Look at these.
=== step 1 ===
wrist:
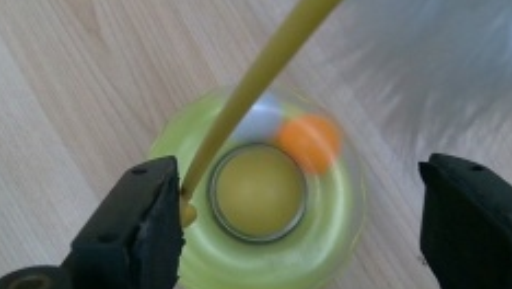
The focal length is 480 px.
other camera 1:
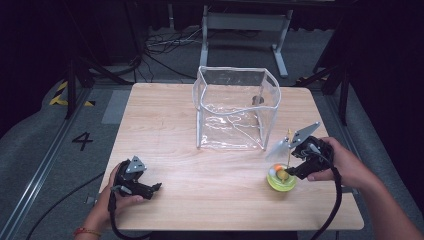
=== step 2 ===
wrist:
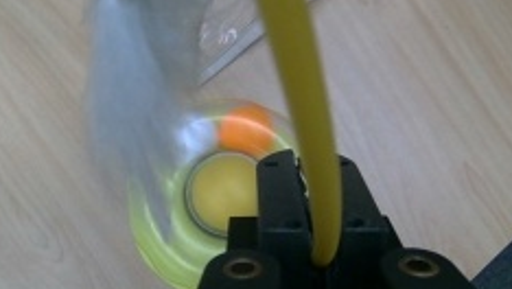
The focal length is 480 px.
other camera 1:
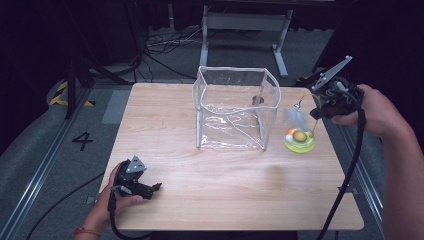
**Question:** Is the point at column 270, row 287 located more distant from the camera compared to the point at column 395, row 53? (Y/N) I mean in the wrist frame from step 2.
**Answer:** N

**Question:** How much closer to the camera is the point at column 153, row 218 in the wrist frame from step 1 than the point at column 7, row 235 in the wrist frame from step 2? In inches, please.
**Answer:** 9.4

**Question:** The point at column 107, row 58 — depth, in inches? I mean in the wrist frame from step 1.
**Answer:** 8.9

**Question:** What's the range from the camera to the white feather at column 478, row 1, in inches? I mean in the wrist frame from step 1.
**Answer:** 9.7

